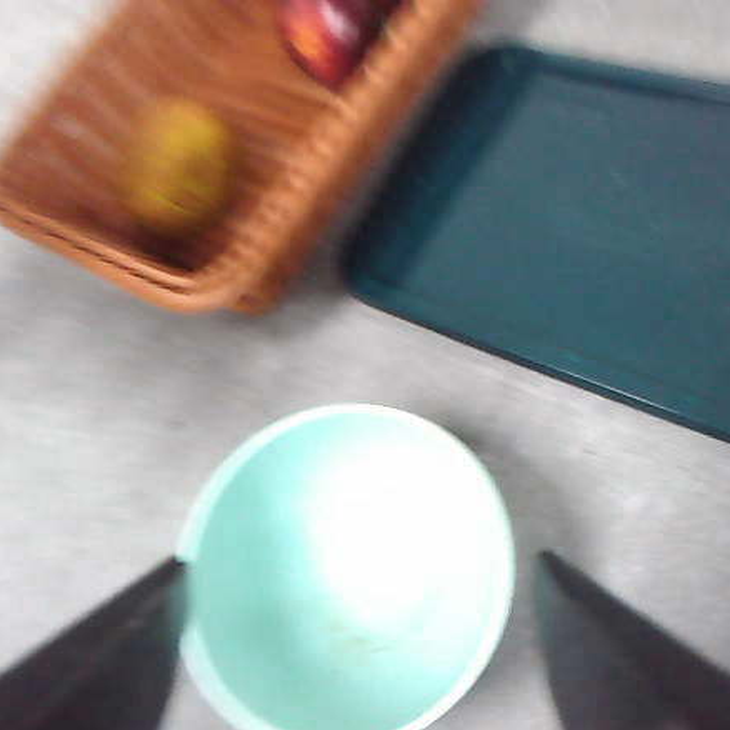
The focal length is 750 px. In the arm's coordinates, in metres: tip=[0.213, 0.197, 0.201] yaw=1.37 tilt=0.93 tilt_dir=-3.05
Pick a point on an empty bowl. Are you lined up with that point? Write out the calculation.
Empty bowl: at (344, 575)
Spot straight below the gripper: (536, 709)
Gap right in the image ≈ -0.072 m
Gap up in the image ≈ 0.053 m
Image right, in the arm's axes = (cos(yaw), sin(yaw)) = (cos(1.37), sin(1.37)) = (0.199, 0.980)
Image up, in the arm's axes = (-sin(yaw), cos(yaw)) = (-0.980, 0.199)
Move = gap right * image right + gap up * image up = -0.072 * (0.199, 0.980) + 0.053 * (-0.980, 0.199) = (-0.066, -0.060) m
New position = tip + move = (0.213, 0.197) + (-0.066, -0.060) = (0.147, 0.137) m
Distance to move = sqrt((-0.066)^2 + (-0.060)^2) = 0.089 m
Lined up (within 0.02 m)? 0.089 >= 0.02, so no
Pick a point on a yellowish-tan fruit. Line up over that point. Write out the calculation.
Yellowish-tan fruit: at (180, 162)
Spot straight below the gripper: (536, 709)
Gap right in the image ≈ -0.135 m
Gap up in the image ≈ 0.245 m
Image right, in the arm's axes = (cos(yaw), sin(yaw)) = (cos(1.37), sin(1.37)) = (0.199, 0.980)
Image up, in the arm's axes = (-sin(yaw), cos(yaw)) = (-0.980, 0.199)
Move = gap right * image right + gap up * image up = -0.135 * (0.199, 0.980) + 0.245 * (-0.980, 0.199) = (-0.267, -0.084) m
New position = tip + move = (0.213, 0.197) + (-0.267, -0.084) = (-0.054, 0.113) m
Distance to move = sqrt((-0.267)^2 + (-0.084)^2) = 0.280 m
Already lined up (within 0.02 m)? 0.280 >= 0.02, so no
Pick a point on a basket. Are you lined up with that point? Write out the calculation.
Basket: at (227, 150)
Spot straight below the gripper: (536, 709)
Gap right in the image ≈ -0.117 m
Gap up in the image ≈ 0.260 m
Image right, in the arm's axes = (cos(yaw), sin(yaw)) = (cos(1.37), sin(1.37)) = (0.199, 0.980)
Image up, in the arm's axes = (-sin(yaw), cos(yaw)) = (-0.980, 0.199)
Move = gap right * image right + gap up * image up = -0.117 * (0.199, 0.980) + 0.260 * (-0.980, 0.199) = (-0.278, -0.063) m
New position = tip + move = (0.213, 0.197) + (-0.278, -0.063) = (-0.065, 0.134) m
Distance to move = sqrt((-0.278)^2 + (-0.063)^2) = 0.285 m
Lined up (within 0.02 m)? 0.285 >= 0.02, so no
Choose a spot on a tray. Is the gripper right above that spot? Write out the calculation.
Tray: at (644, 250)
Spot straight below the gripper: (536, 709)
Gap right in the image ≈ 0.067 m
Gap up in the image ≈ 0.182 m
Image right, in the arm's axes = (cos(yaw), sin(yaw)) = (cos(1.37), sin(1.37)) = (0.199, 0.980)
Image up, in the arm's axes = (-sin(yaw), cos(yaw)) = (-0.980, 0.199)
Move = gap right * image right + gap up * image up = 0.067 * (0.199, 0.980) + 0.182 * (-0.980, 0.199) = (-0.165, 0.102) m
New position = tip + move = (0.213, 0.197) + (-0.165, 0.102) = (0.048, 0.299) m
Distance to move = sqrt((-0.165)^2 + 0.102^2) = 0.194 m
Lined up (within 0.02 m)? 0.194 >= 0.02, so no
